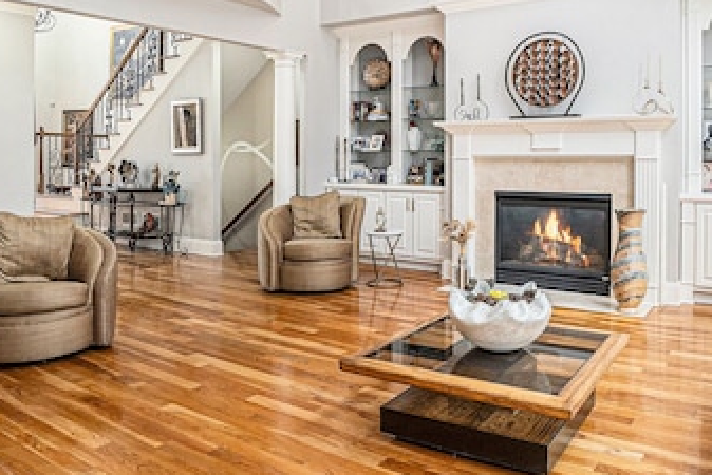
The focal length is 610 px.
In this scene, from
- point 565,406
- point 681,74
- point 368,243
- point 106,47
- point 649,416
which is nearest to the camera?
point 565,406

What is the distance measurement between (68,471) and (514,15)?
509 cm

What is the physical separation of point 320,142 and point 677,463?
5.51m

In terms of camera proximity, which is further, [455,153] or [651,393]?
[455,153]

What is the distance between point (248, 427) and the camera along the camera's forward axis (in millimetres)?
3100

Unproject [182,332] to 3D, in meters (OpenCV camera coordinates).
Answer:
(-1.24, 0.66, 4.75)

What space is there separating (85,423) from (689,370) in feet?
10.9

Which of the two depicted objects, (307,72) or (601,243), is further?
(307,72)

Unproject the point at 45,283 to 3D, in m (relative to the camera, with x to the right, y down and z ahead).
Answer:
(-1.96, 0.26, 4.19)

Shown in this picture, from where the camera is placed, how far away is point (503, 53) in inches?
229

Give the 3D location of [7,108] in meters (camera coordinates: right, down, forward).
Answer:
(-3.37, -1.29, 6.21)

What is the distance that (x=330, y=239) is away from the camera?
19.8ft

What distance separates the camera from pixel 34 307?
4019 millimetres

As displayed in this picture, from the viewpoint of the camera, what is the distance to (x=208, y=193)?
8.27m

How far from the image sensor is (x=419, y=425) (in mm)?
2840

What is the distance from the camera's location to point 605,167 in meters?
5.34

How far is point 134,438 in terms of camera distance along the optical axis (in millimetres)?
3053

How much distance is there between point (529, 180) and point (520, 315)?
3.24 m

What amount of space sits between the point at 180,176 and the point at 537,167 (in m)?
5.02

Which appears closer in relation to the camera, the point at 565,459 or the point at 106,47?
the point at 565,459

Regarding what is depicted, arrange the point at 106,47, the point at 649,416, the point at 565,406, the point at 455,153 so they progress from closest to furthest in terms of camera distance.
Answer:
the point at 565,406, the point at 649,416, the point at 455,153, the point at 106,47

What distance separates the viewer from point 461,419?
9.07ft

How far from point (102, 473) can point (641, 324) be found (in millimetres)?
3781
